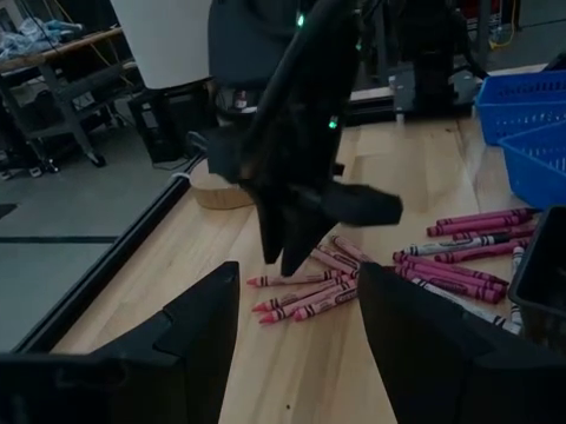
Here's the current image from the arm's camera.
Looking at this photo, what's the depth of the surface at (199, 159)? 617 mm.
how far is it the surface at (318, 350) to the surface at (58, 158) 4080 mm.
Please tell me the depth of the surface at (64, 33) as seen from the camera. 3391 mm.
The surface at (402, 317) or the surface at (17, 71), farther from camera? The surface at (17, 71).
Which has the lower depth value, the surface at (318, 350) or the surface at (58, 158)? The surface at (318, 350).
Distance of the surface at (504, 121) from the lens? 464 mm.
